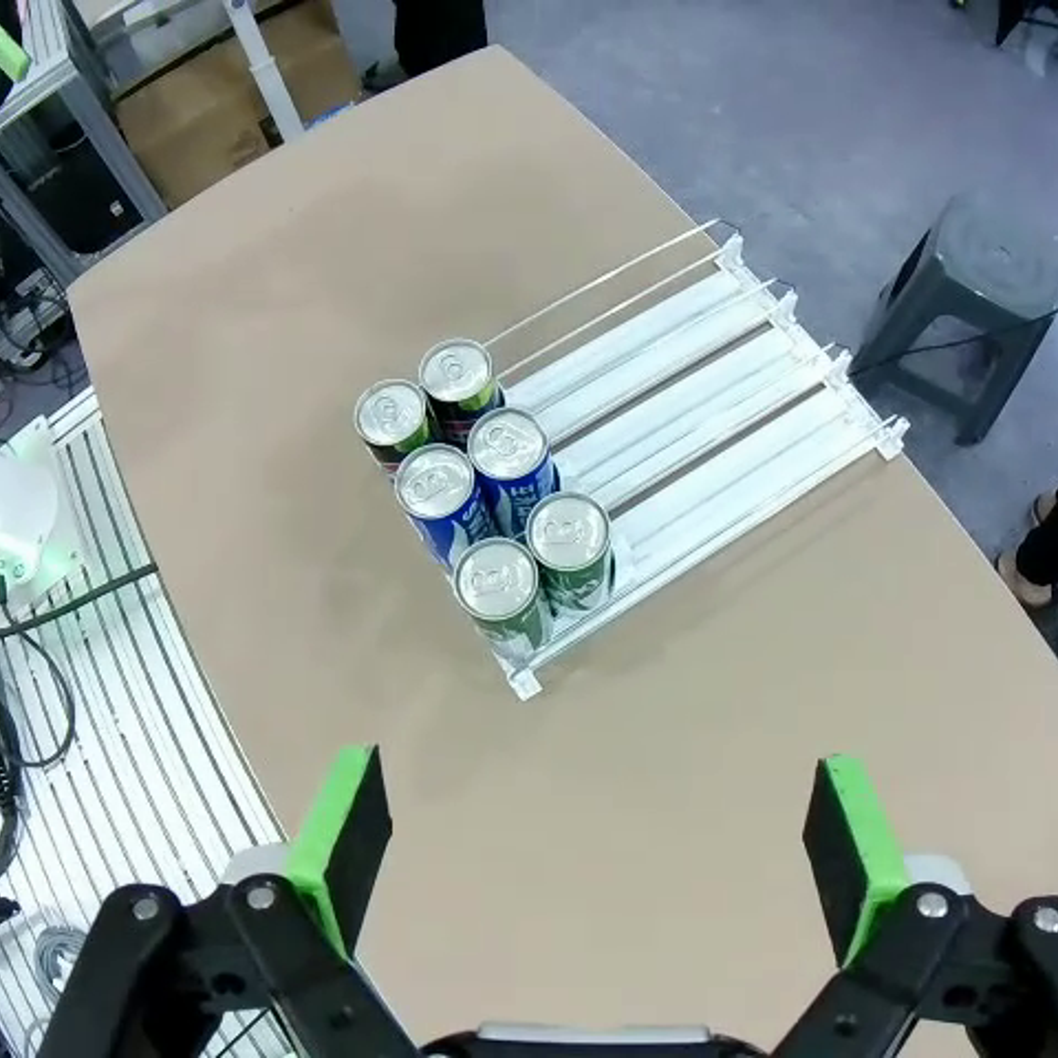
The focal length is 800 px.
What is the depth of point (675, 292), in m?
0.698
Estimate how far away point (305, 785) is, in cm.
57.7
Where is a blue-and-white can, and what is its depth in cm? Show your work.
Location: (510, 452)
Endpoints: (486, 482), (550, 457)
Size in pixels = sqrt((550 - 486)^2 + (482 - 457)^2) = 69 px
Actual size: about 4.3 cm
Distance = focal length * actual size / size in pixels = 800 * 4.3 / 69 = 49.9 cm
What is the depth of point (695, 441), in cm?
64.5
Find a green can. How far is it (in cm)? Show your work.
Location: (569, 527)
Endpoints: (534, 556), (610, 548)
Size in pixels = sqrt((610 - 534)^2 + (556 - 548)^2) = 76 px
Actual size: about 4.7 cm
Distance = focal length * actual size / size in pixels = 800 * 4.7 / 76 = 49.5 cm
